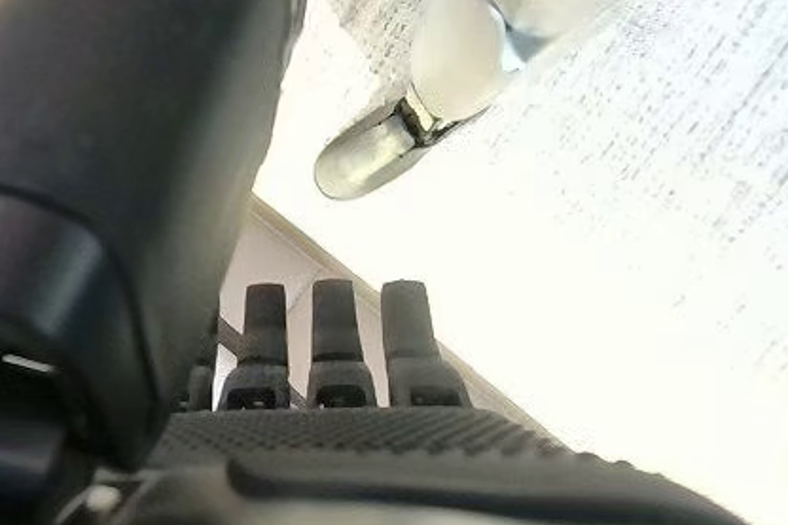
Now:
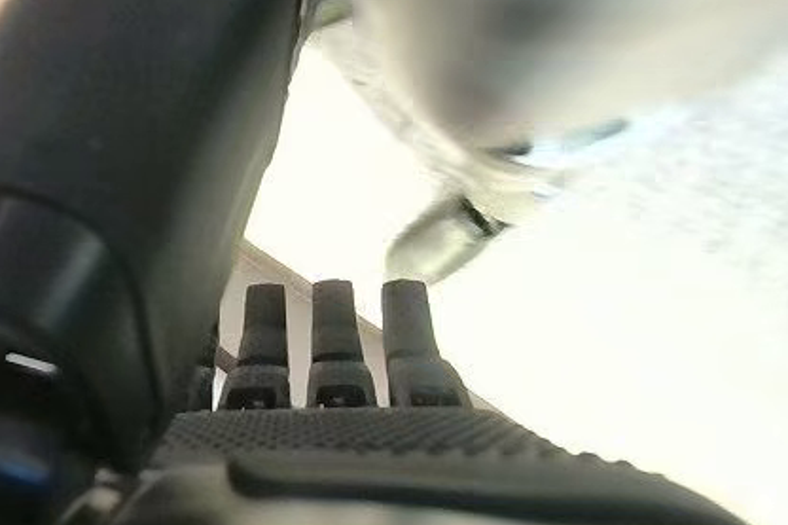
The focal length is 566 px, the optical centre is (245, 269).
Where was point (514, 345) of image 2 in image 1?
[433, 262]
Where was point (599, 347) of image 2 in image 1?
[513, 268]
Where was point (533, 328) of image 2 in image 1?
[453, 246]
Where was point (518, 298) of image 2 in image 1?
[442, 215]
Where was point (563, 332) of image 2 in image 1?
[481, 251]
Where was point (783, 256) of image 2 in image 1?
[697, 190]
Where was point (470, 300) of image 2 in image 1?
[396, 214]
